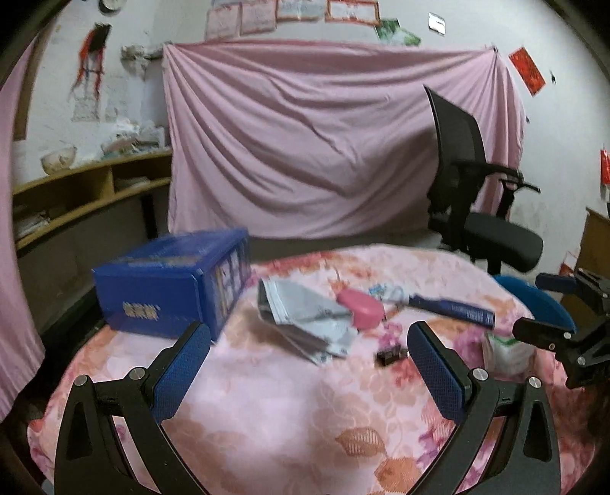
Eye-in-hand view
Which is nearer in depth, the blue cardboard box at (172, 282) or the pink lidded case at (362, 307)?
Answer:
the blue cardboard box
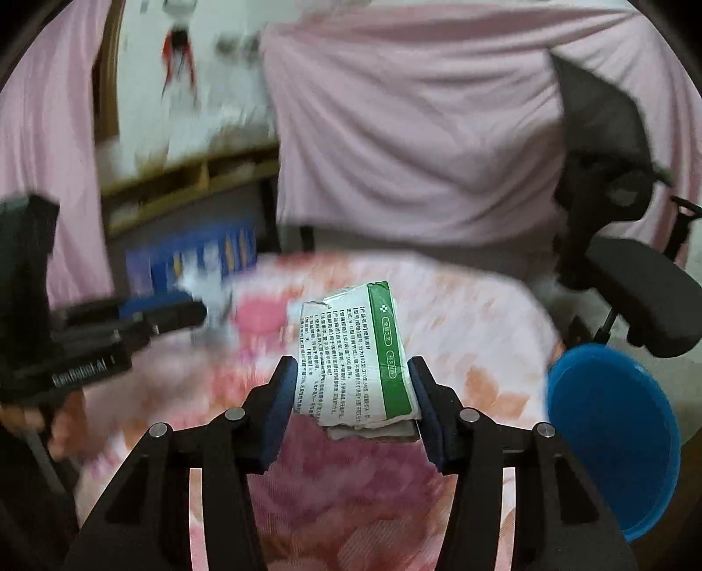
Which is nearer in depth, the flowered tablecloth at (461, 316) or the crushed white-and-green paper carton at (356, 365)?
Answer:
the crushed white-and-green paper carton
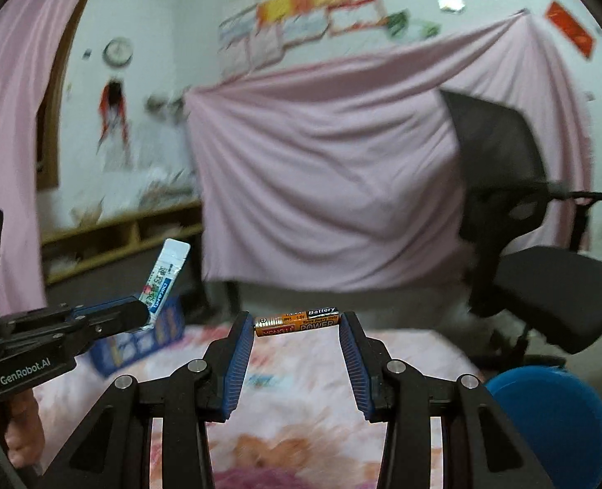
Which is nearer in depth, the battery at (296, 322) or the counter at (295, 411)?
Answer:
the battery
